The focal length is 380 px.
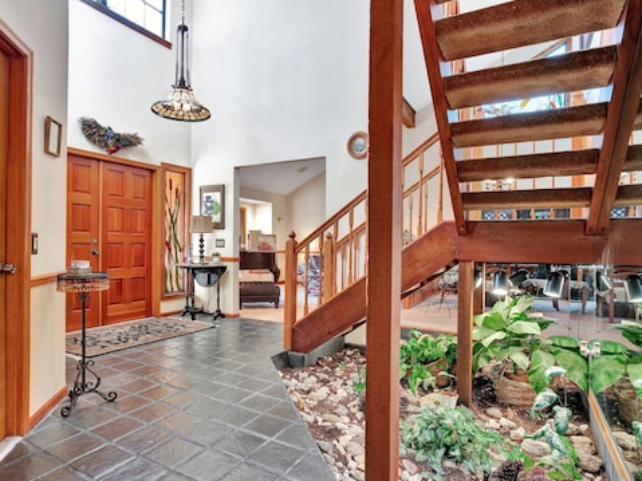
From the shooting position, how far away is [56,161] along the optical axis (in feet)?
7.37

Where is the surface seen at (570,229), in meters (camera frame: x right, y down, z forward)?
(1.58, -0.07, 2.48)

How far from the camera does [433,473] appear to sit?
1949mm

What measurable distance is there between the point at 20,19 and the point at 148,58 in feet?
11.3

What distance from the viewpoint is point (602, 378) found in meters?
2.04

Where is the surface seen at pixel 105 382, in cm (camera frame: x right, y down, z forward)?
(-152, 100, 262)

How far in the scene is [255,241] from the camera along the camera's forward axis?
837 cm

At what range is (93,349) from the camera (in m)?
3.40

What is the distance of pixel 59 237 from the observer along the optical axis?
2.31 metres

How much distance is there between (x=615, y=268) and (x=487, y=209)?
31.8 inches

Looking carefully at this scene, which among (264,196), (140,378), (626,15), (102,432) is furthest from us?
(264,196)

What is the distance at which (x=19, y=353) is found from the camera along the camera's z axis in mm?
1844

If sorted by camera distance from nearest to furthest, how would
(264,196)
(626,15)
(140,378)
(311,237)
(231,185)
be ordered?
1. (626,15)
2. (140,378)
3. (311,237)
4. (231,185)
5. (264,196)

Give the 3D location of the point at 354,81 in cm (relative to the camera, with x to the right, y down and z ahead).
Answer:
(37, -182, 443)

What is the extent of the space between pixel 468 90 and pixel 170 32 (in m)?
4.88

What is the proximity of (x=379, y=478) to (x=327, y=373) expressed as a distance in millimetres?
2292

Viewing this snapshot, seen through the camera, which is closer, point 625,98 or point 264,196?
point 625,98

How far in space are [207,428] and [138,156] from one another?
3839 millimetres

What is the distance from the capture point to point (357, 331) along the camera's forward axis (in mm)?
4110

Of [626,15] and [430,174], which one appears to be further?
[430,174]

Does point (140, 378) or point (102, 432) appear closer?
point (102, 432)

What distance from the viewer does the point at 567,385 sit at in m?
2.94

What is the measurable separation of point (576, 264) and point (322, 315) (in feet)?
6.34
